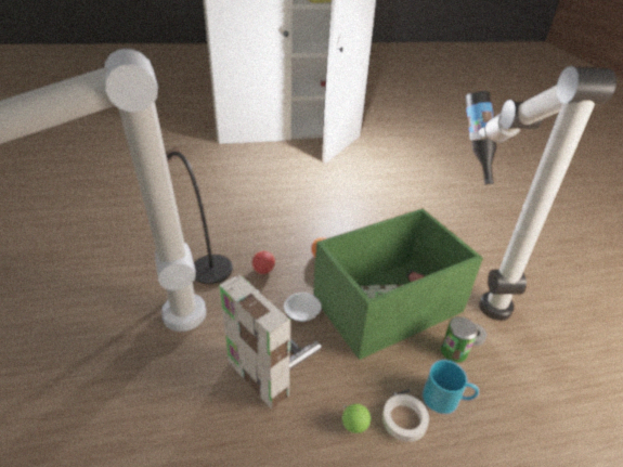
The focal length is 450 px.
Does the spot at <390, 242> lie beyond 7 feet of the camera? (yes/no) No
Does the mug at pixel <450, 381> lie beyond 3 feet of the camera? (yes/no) Yes
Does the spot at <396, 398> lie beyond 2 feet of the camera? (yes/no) Yes
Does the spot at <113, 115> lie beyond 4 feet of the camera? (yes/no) Yes
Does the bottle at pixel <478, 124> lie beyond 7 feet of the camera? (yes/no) No
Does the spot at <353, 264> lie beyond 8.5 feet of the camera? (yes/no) No
